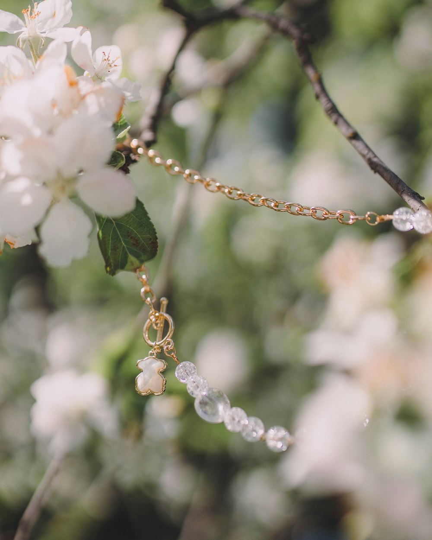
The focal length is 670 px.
the gold toggle clasp physical width = 0.4 in
the bear-shaped pendant physical width = 0.4 in
true length of the gold toggle clasp = 0.7 in
sensor-to-tree branch at pixel (330,103) distance = 8.7 in
